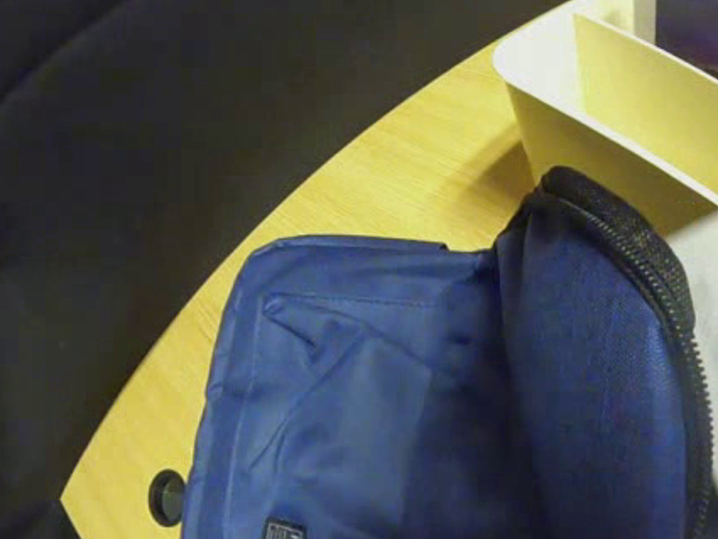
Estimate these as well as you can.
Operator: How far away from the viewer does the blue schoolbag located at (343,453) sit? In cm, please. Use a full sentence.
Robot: The z-distance from the camera to the blue schoolbag located at (343,453) is 31.9 cm.
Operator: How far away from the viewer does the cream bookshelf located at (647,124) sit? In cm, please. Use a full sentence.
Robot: The z-distance from the camera to the cream bookshelf located at (647,124) is 34.7 cm.
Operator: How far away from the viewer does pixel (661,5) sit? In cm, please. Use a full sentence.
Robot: The z-distance from the camera to pixel (661,5) is 29.3 cm.
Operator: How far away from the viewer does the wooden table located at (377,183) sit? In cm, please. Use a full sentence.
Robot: The z-distance from the camera to the wooden table located at (377,183) is 52.2 cm.
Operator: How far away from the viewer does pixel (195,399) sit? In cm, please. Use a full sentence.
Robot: The z-distance from the camera to pixel (195,399) is 47.5 cm.
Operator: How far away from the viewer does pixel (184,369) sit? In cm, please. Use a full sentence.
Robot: The z-distance from the camera to pixel (184,369) is 49.9 cm.
